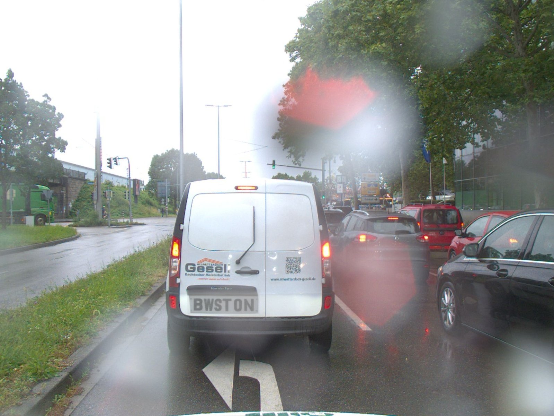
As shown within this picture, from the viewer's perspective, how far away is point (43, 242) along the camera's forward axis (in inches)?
1034

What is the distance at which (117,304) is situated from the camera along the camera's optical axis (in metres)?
7.23

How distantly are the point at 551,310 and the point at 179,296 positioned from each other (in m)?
3.33

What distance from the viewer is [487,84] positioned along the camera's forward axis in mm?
17777

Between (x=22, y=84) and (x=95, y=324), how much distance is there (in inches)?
1170

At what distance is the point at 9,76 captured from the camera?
3010cm

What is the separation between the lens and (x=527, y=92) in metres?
18.7

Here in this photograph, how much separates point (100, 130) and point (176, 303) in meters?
49.6

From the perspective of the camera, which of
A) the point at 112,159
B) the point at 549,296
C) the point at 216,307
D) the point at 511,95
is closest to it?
the point at 549,296

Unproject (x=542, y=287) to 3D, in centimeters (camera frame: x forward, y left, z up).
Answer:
(492, -230, -66)

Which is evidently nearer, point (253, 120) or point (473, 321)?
point (253, 120)

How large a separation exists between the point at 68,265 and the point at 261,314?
38.6 feet

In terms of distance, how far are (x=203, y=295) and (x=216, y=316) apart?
23cm

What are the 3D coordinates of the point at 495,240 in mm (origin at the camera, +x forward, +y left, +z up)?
(6372, -2457, -351)

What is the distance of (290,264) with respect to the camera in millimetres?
5496

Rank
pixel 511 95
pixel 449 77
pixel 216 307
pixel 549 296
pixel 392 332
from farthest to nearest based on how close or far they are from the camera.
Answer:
pixel 449 77
pixel 511 95
pixel 392 332
pixel 216 307
pixel 549 296

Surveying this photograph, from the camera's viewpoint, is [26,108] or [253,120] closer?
[253,120]

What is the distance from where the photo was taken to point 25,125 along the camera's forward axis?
1166 inches

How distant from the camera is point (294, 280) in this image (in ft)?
18.0

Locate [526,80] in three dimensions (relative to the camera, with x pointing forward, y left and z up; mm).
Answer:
(16860, -7431, 3599)

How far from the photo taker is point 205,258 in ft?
17.9

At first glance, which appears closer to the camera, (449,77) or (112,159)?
(449,77)

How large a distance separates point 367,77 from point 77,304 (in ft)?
40.0
